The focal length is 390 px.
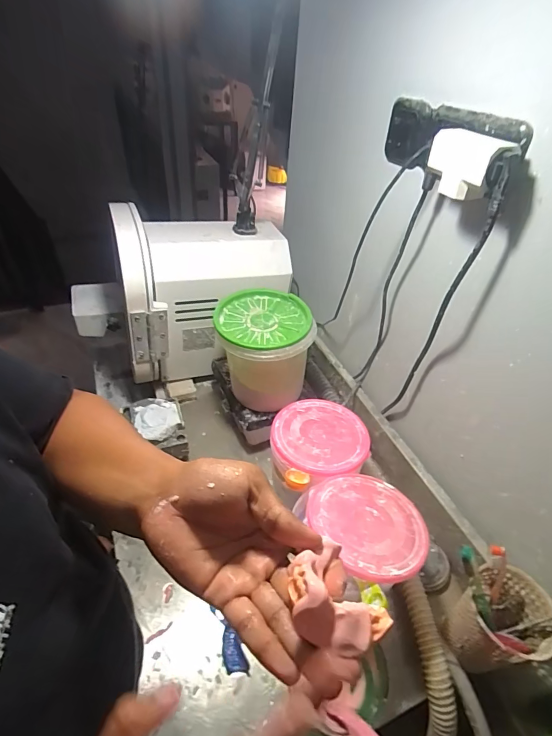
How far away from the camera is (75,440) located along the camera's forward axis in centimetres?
38.5

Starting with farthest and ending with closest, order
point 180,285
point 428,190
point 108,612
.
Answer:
point 180,285 → point 428,190 → point 108,612

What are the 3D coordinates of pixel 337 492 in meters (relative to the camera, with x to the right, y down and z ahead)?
(0.085, 0.173, 0.546)

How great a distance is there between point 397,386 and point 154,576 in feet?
1.699

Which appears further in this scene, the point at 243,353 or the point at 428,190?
the point at 243,353

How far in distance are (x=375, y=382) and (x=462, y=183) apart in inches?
16.20

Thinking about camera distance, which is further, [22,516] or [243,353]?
[243,353]

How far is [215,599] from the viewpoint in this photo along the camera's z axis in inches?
10.25

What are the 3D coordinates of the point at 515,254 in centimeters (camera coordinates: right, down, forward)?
(27.9, -13.2, 45.7)

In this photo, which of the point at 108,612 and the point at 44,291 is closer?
the point at 108,612

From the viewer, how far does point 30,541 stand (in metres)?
0.297

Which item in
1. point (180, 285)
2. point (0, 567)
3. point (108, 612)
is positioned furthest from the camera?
point (180, 285)

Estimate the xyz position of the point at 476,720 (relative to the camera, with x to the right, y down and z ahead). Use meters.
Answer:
(0.253, 0.445, 0.495)

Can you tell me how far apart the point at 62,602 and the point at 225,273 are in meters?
0.580

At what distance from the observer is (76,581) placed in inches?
13.53

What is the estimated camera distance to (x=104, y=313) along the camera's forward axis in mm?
805

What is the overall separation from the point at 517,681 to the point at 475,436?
1.025 feet

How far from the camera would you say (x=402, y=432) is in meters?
0.727

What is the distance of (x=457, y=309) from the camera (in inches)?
21.46

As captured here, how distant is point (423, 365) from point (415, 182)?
292 millimetres

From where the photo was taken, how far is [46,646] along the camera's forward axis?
299 mm

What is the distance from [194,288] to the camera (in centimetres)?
74.4

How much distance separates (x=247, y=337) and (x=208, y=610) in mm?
421
